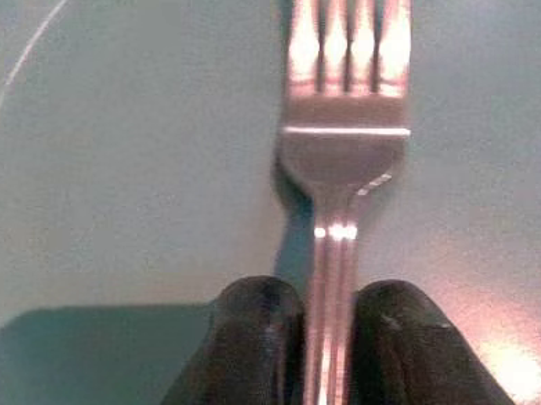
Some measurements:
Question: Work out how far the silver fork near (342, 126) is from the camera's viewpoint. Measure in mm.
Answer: 108

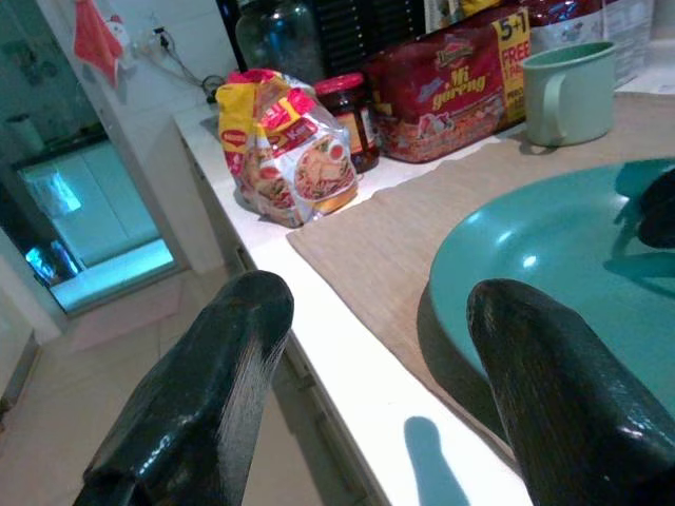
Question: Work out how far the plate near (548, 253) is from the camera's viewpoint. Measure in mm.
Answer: 256

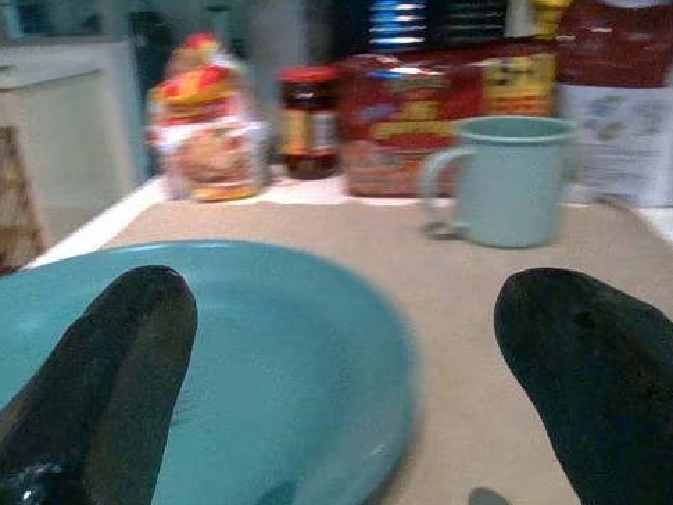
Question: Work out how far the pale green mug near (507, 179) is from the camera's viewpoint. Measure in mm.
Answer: 382

